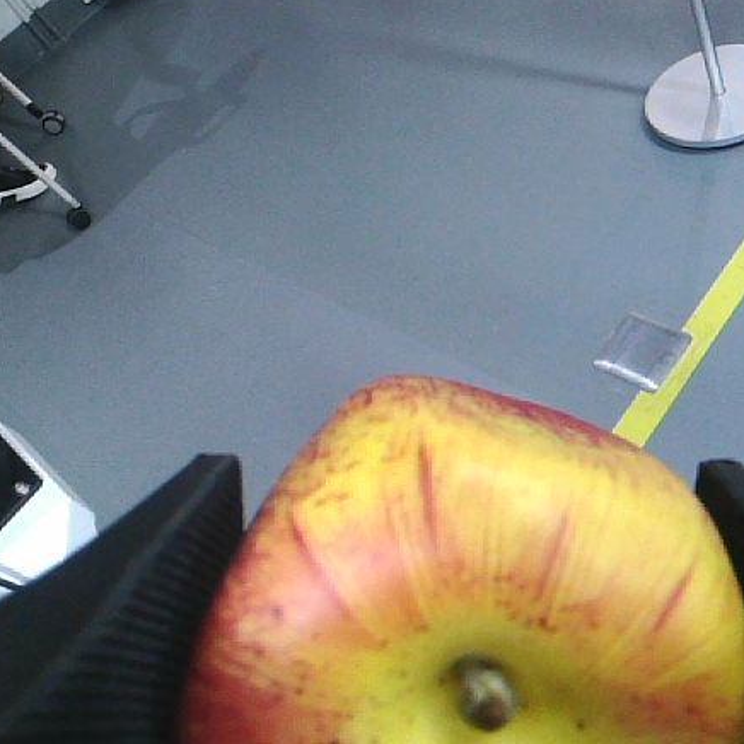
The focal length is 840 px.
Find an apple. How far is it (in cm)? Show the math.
Location: (468, 565)
Opposite edges: (236, 559), (727, 559)
Apparent span = 727 - 236 = 491 px
True span ≈ 5.6 cm
Depth = focal length · true span / apparent span = 840 · 5.6 / 491 = 9.6 cm
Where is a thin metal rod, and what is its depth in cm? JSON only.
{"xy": [703, 23], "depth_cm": 153.7}
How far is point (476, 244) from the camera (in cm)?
167.4
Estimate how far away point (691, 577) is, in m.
0.094
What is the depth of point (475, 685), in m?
0.092
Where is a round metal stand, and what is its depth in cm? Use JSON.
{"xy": [726, 94], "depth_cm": 163.5}
